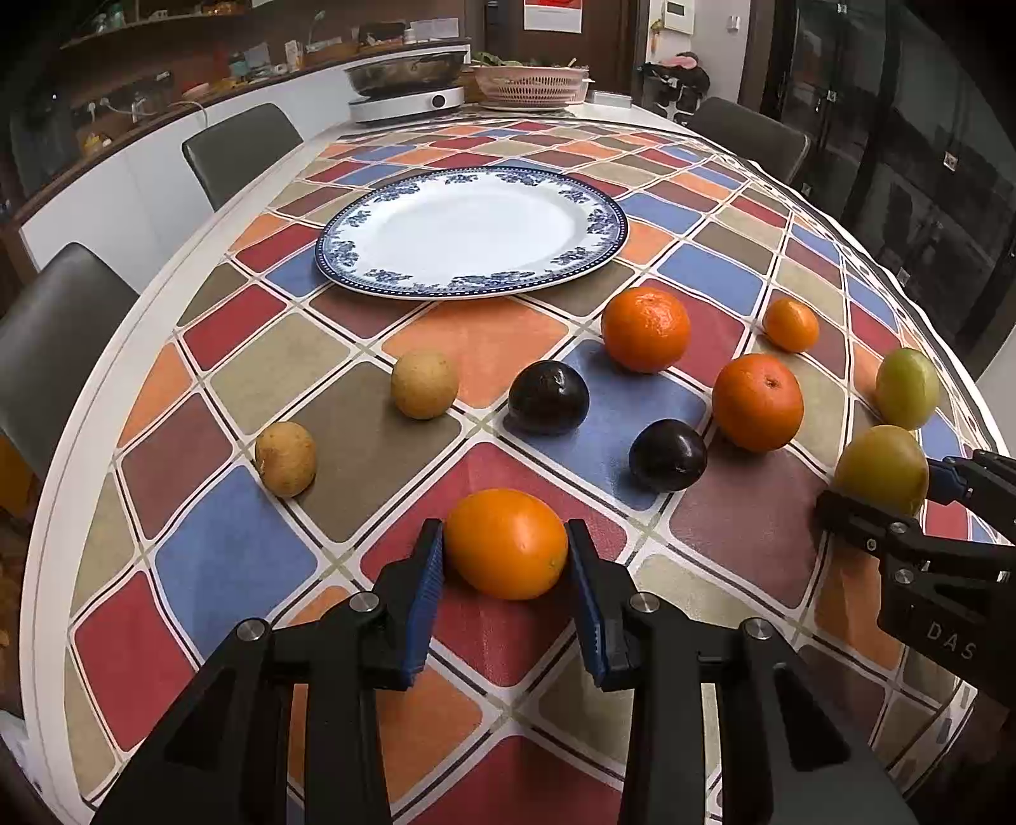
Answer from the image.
**How wide is the small orange at (506,542), for grasping purposes (centimeters)? Reply in plain English.**
Width-wise, the small orange at (506,542) comes in at 3 centimetres.

**Could you estimate how far the small orange at (506,542) is from the camera (centimeters)? Reply in plain English.**
In camera coordinates, the small orange at (506,542) has a depth of 10 centimetres.

**Say the depth of the blue-rimmed white plate. Report lengths in centimeters. Reply in plain English.**
The distance between the camera and the blue-rimmed white plate comes out to 24 centimetres.

